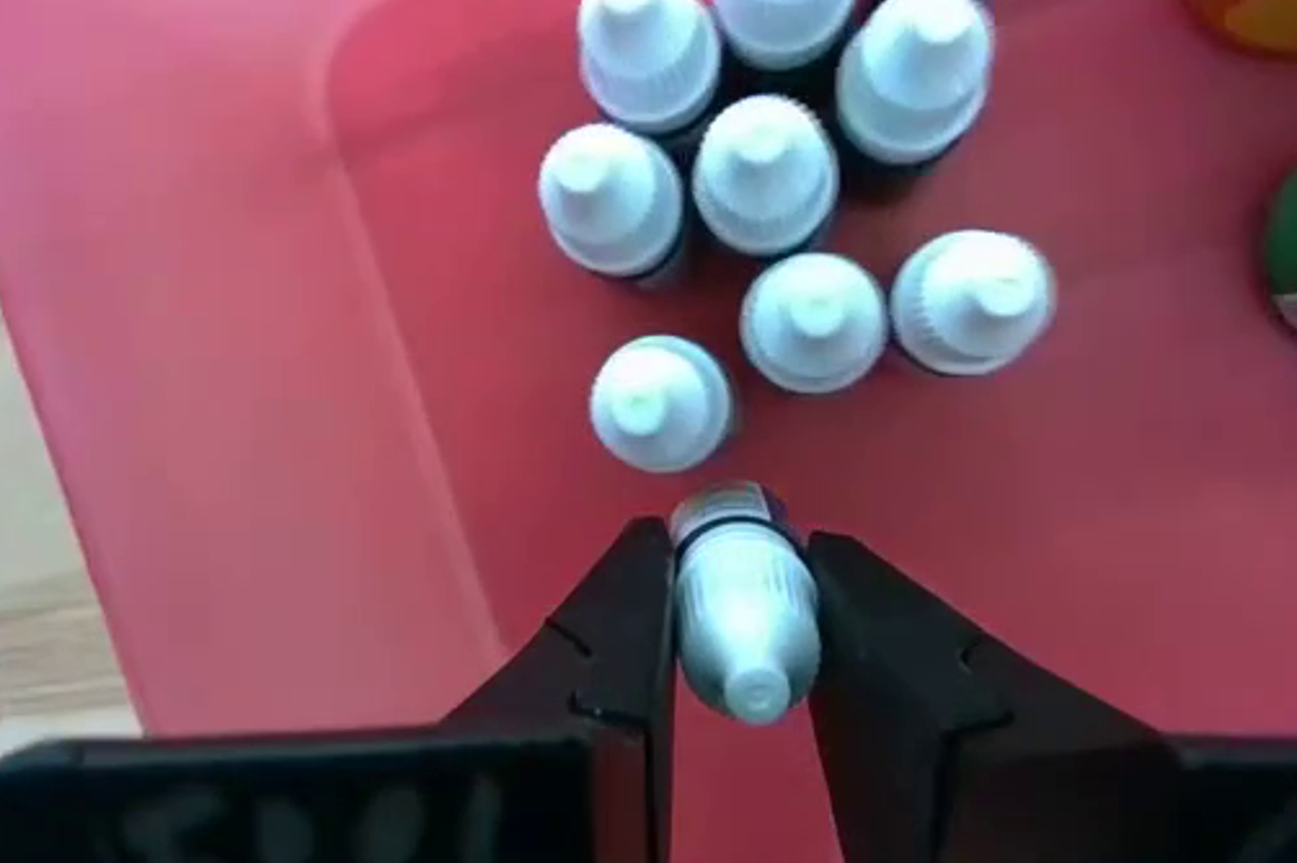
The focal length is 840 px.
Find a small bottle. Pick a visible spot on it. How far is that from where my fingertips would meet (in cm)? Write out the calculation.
Where the fingertips would meet: at (748, 562), depth ≈ 11.0 cm
Small bottle: at (977, 280), depth ≈ 9.2 cm
Forward = object depth - fingertip depth = 9.2 - 11.0 = -1.8 cm
Right of the fingertips ≈ 2.4 cm
Down from the fingertips ≈ -3.4 cm
Distance = √(forward² + right² + down²) = √((-1.8)² + 2.4² + (-3.4)²) = 4.5 cm
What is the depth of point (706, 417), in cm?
10.0
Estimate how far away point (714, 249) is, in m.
0.140
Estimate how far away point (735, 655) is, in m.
0.079
